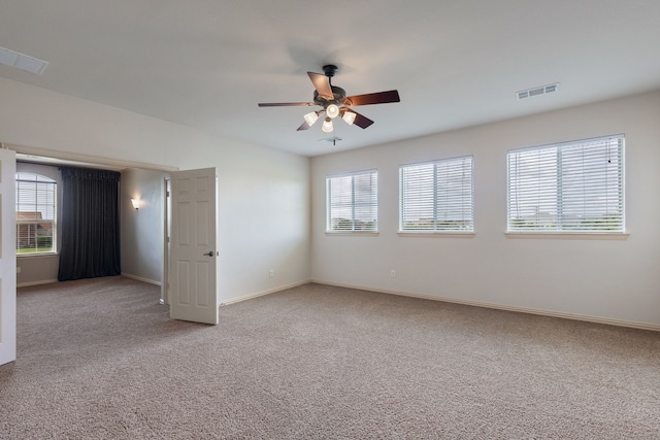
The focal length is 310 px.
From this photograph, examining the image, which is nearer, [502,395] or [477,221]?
[502,395]

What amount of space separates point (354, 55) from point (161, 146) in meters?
3.10

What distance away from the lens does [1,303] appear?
2.89 m

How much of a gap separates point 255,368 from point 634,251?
4576 millimetres

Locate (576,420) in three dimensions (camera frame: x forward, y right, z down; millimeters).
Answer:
(2072, 1668, 1358)

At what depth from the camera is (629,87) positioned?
3.45 meters

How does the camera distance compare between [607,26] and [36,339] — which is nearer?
[607,26]

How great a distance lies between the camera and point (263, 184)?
226 inches

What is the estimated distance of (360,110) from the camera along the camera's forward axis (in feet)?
13.1

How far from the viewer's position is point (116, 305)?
16.3ft

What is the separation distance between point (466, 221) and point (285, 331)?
3268mm

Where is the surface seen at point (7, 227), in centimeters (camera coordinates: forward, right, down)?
(296, -310, 7)

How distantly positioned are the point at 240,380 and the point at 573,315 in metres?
4.25

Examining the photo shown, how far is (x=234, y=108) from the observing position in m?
3.91

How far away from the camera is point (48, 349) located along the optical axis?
322 cm

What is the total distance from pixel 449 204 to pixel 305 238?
3.01 meters

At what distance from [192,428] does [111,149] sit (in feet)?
11.1

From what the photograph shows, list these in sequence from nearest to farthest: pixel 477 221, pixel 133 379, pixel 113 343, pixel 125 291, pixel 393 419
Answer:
pixel 393 419, pixel 133 379, pixel 113 343, pixel 477 221, pixel 125 291

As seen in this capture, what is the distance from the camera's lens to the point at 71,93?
3.43 meters

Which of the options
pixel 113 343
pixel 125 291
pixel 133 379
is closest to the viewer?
pixel 133 379

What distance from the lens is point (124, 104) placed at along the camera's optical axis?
148 inches

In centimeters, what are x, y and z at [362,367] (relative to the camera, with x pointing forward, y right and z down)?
(283, 30, 136)

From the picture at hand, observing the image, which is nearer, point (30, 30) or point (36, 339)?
point (30, 30)
